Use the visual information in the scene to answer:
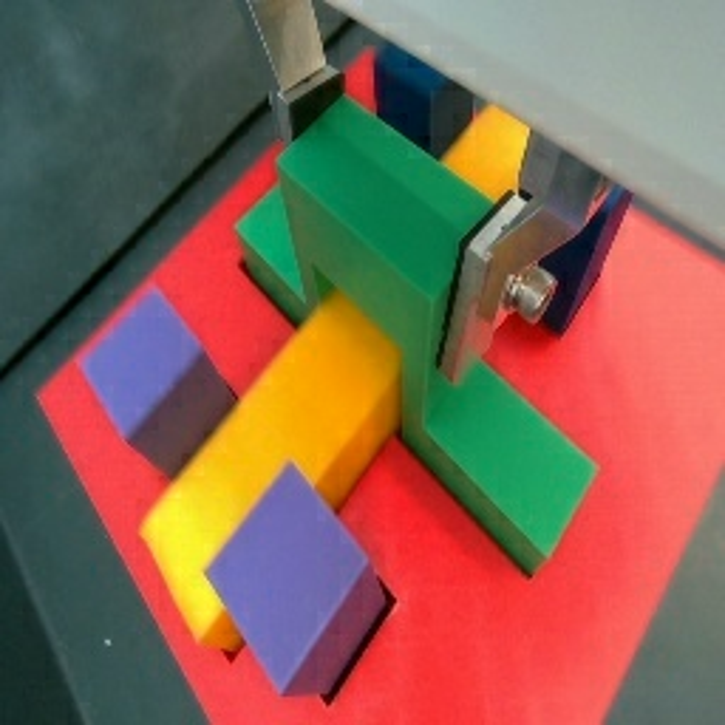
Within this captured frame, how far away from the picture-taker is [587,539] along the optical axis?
0.499ft

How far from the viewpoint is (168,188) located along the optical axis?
314mm

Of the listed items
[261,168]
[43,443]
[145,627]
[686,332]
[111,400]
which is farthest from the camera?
[43,443]

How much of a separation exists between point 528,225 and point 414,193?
0.129 feet

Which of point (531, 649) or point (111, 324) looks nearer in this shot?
point (531, 649)

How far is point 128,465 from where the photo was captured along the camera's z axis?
0.185 m

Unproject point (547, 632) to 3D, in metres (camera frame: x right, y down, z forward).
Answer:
(0.063, 0.065, 0.143)

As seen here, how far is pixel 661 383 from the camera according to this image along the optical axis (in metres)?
0.168

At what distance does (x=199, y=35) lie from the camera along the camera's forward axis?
313 millimetres

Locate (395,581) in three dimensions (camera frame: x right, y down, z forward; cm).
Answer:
(1.4, 5.7, 15.5)

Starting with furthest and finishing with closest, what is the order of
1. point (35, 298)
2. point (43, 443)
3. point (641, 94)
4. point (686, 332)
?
point (35, 298) → point (43, 443) → point (686, 332) → point (641, 94)

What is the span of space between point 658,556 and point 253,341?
0.546 ft

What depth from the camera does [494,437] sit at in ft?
0.525

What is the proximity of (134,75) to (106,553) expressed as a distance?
23.2 cm

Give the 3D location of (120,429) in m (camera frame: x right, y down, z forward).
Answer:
(-0.068, 0.014, 0.129)

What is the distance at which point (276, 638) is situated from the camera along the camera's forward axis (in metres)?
0.102

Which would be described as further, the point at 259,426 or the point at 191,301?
the point at 191,301

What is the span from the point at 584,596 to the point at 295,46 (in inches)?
6.43

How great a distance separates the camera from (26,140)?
27.5 cm

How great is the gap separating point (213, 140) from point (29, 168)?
116 millimetres

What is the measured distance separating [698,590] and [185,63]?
1.228 feet

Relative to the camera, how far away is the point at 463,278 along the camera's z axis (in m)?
0.116

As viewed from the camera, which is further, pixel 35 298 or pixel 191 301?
pixel 35 298
